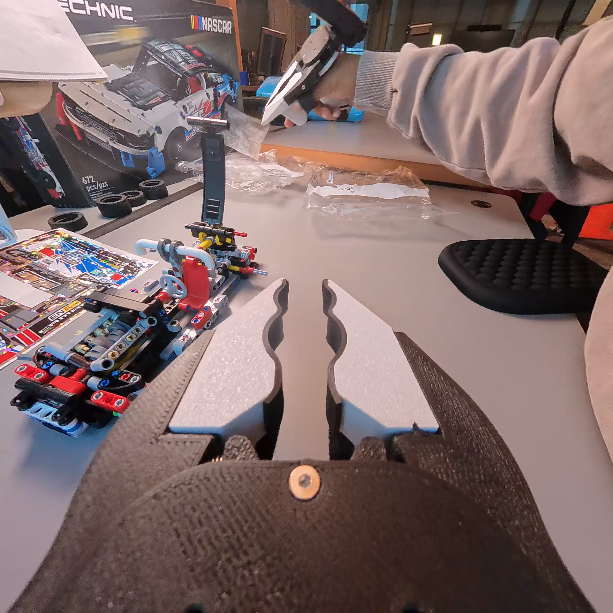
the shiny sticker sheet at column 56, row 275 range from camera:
28.6 centimetres.
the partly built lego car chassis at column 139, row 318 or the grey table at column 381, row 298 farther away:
The grey table.
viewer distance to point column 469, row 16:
438.5 centimetres.
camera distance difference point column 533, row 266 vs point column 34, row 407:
13.2 centimetres.
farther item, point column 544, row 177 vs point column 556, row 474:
Point column 544, row 177.
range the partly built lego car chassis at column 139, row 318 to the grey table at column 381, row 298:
22.5 centimetres.
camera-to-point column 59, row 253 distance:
31.1 centimetres.
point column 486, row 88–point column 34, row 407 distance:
56.2 centimetres.
